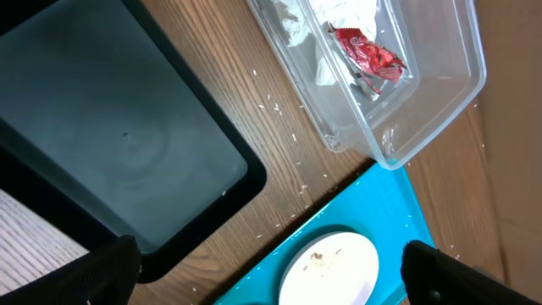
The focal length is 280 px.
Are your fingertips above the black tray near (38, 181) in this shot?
no

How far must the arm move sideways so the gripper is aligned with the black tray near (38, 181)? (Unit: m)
0.224 left

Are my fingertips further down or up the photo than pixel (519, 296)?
up

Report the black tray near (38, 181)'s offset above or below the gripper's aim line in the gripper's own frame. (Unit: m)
0.068 down

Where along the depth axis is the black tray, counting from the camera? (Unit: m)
0.262

